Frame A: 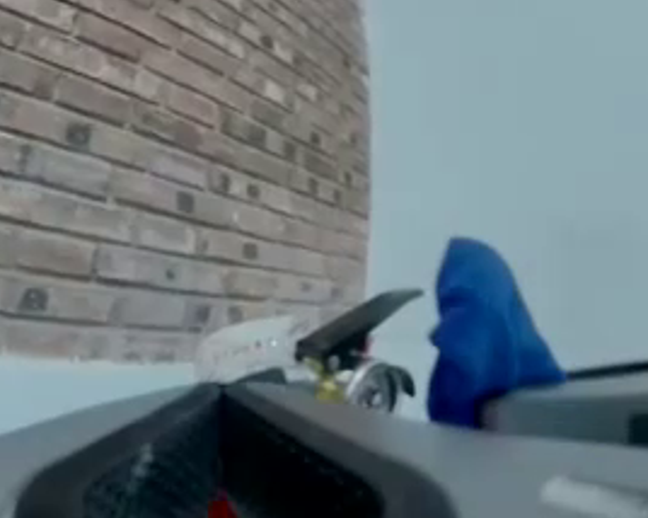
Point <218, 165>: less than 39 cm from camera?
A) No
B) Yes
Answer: A
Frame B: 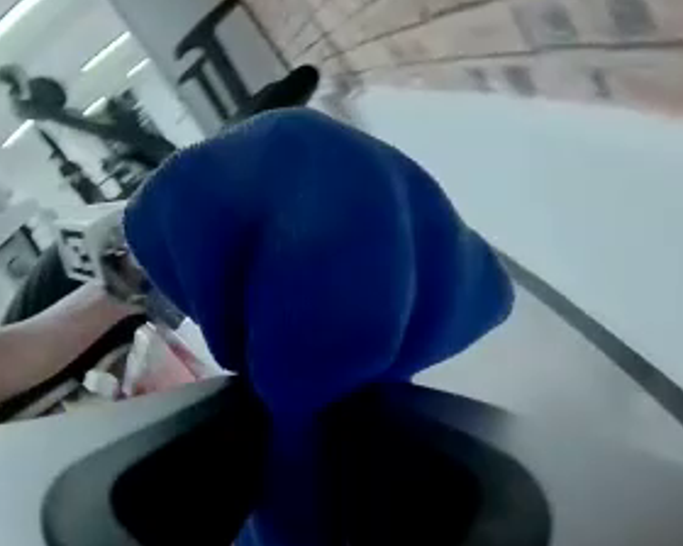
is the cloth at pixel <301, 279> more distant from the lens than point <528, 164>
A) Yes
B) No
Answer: B
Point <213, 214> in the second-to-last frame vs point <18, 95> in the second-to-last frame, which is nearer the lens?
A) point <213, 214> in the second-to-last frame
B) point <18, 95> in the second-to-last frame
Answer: B
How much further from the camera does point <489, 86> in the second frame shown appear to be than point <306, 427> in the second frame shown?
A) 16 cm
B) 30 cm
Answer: B
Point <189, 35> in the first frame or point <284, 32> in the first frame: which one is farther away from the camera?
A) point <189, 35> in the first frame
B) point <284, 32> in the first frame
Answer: B
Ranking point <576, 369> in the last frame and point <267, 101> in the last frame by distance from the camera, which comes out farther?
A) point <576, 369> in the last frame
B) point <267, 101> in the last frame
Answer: B
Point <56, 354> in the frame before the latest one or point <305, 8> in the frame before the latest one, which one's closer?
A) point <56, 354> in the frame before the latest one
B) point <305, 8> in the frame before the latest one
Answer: A
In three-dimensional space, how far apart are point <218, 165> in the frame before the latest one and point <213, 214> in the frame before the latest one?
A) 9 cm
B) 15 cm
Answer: A
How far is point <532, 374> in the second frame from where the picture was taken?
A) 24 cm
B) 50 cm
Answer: B
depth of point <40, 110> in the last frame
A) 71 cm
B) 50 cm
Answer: A
